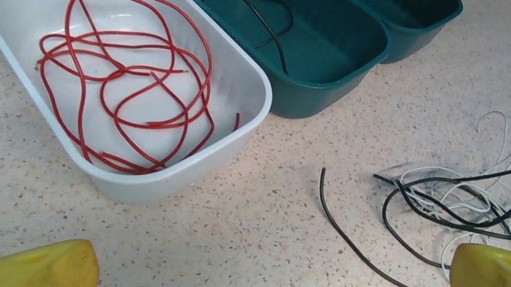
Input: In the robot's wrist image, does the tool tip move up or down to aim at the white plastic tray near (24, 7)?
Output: Up.
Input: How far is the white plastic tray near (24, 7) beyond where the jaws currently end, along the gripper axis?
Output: Around 0.265 m.
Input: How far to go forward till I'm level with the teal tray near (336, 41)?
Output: Around 0.376 m.
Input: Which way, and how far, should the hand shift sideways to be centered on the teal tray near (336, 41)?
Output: Right 0.076 m.
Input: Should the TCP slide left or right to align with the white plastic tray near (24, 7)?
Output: Left.
